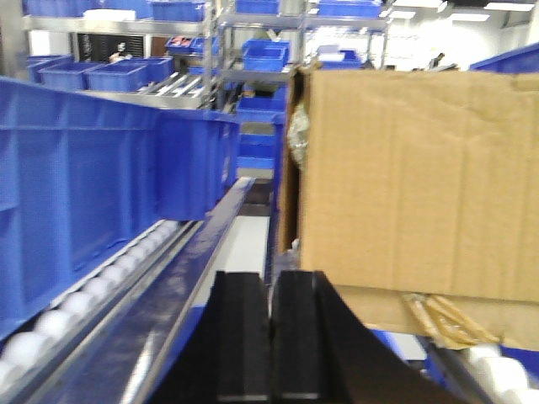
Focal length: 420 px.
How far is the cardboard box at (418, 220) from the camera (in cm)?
31.4
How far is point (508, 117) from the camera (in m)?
0.292
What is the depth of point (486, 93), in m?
0.293
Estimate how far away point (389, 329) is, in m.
0.329
